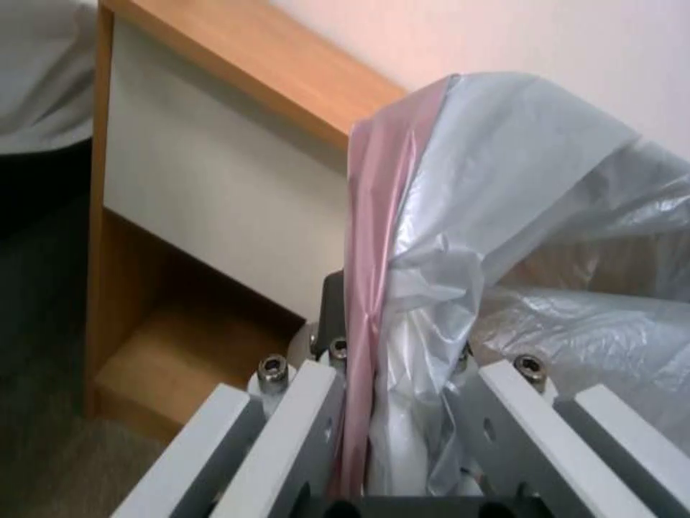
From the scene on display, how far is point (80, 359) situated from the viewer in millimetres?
536

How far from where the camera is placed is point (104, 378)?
47.7 centimetres

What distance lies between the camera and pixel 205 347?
0.574 meters

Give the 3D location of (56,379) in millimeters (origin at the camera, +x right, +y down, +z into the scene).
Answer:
(-424, 132, 508)

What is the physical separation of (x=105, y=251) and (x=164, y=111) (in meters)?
0.167

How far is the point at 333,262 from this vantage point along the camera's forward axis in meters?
0.348

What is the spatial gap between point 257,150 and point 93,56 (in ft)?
0.753

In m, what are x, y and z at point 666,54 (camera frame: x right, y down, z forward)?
(0.475, -0.228, 0.513)

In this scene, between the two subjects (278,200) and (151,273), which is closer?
(278,200)

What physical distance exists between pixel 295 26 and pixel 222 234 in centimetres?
29.5

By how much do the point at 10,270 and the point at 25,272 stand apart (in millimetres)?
26

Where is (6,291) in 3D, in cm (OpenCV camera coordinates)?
(-44.0, 3.0, 44.9)

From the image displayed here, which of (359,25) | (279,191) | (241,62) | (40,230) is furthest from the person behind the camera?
(359,25)

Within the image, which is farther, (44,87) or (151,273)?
(151,273)

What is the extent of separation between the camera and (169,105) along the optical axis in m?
0.312

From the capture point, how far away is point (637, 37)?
51.1 cm

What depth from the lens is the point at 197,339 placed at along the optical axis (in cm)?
57.7

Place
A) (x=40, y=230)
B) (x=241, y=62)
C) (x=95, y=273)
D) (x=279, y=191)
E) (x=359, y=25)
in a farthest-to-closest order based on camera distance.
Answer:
1. (x=359, y=25)
2. (x=40, y=230)
3. (x=95, y=273)
4. (x=279, y=191)
5. (x=241, y=62)

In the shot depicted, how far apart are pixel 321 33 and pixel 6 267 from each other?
498 millimetres

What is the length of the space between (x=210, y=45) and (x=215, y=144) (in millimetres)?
65

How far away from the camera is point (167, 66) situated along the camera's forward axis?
29.7 cm

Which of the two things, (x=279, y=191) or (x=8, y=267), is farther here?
(x=8, y=267)

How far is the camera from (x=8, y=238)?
42.0cm
